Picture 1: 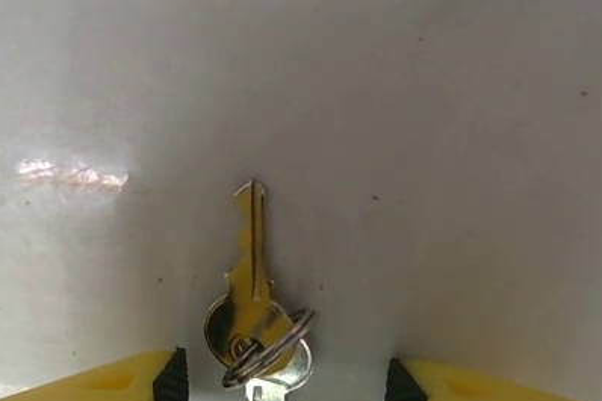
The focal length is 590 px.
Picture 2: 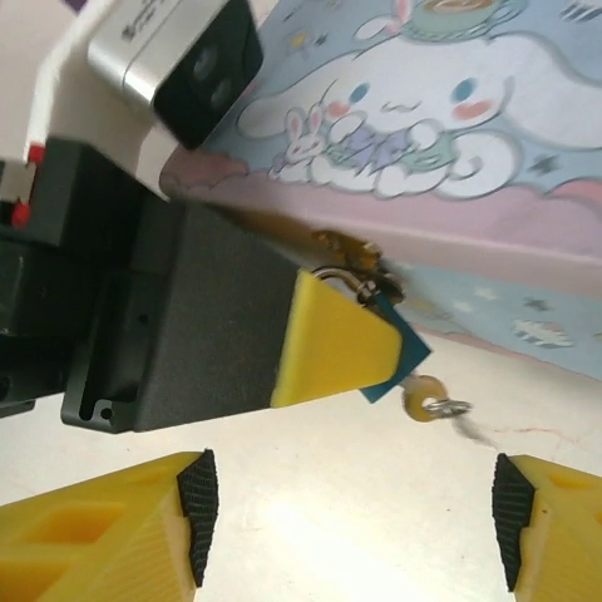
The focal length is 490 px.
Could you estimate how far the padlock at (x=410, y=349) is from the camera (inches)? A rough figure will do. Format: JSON {"value_in": 6}
